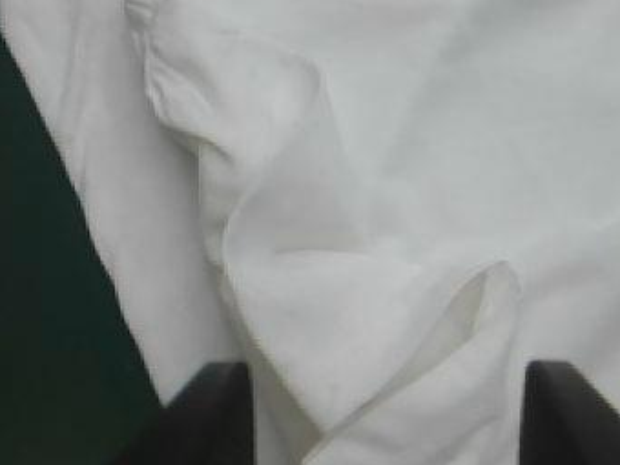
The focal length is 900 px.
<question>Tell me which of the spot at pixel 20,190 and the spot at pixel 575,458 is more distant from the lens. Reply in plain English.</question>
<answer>Between the spot at pixel 20,190 and the spot at pixel 575,458, the object deeper in the scene is the spot at pixel 20,190.</answer>
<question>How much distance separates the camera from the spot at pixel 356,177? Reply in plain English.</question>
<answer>The depth of the spot at pixel 356,177 is 306 millimetres.</answer>
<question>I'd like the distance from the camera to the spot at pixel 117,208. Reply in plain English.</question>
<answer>The spot at pixel 117,208 lies at roughly 318 millimetres from the camera.</answer>
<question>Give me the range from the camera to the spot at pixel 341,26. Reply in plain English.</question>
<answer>From the lens, the spot at pixel 341,26 is about 316 millimetres away.</answer>
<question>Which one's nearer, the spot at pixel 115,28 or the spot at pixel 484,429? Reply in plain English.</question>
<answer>In the comparison between the spot at pixel 115,28 and the spot at pixel 484,429, the closer to the camera is the spot at pixel 484,429.</answer>
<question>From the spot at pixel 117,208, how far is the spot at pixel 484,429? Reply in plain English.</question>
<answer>The straight-line distance between the spot at pixel 117,208 and the spot at pixel 484,429 is 144 millimetres.</answer>
